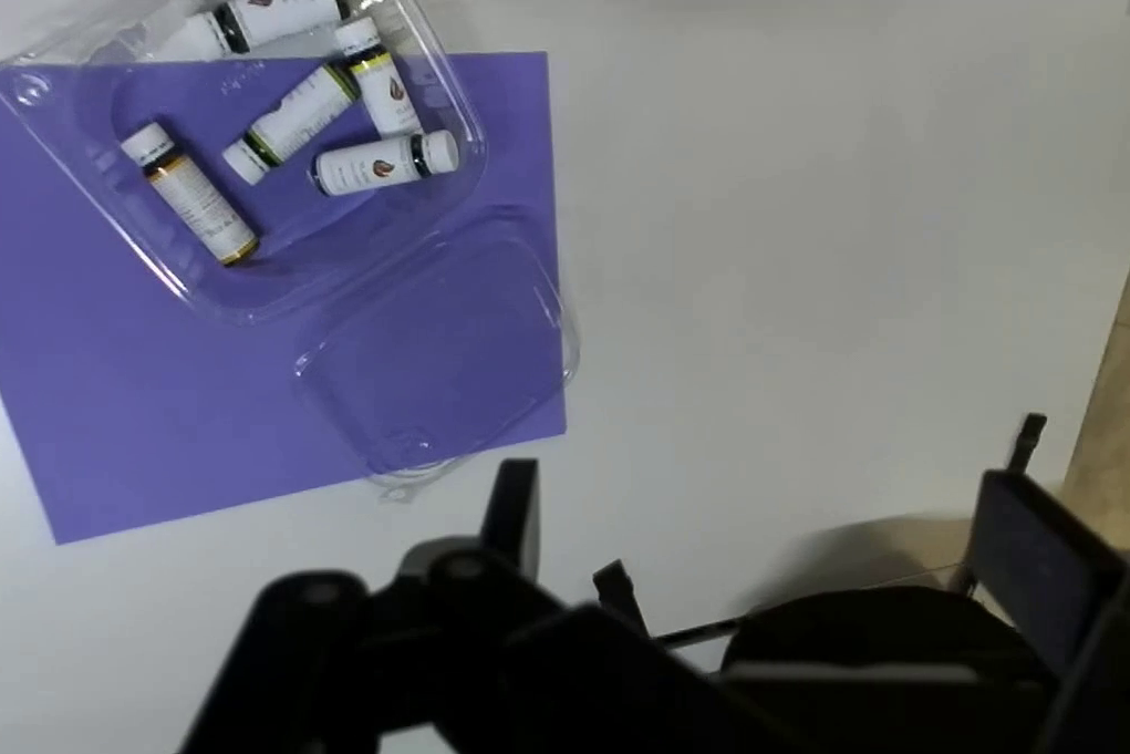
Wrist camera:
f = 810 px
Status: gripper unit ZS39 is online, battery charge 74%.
(1) Depth estimate for the lid at (437,350), please.
Solution: 54.0 cm.
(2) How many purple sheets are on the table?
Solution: One purple sheet.
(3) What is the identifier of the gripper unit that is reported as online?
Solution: The gripper unit's identifier is ZS39.
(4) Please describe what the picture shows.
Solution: The picture shows small labelled bottles in a clear plastic container resting partly on a purple sheet on a white table, with dark gripper parts and a dark chair-like object in the lower part of the view.
(5) Is the breadth of the lid at (437,350) smaller than 30 cm? Return a boolean.
Solution: True
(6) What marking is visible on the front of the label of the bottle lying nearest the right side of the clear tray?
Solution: The label bears a brownish-red, flame-like or leaf-like emblem.
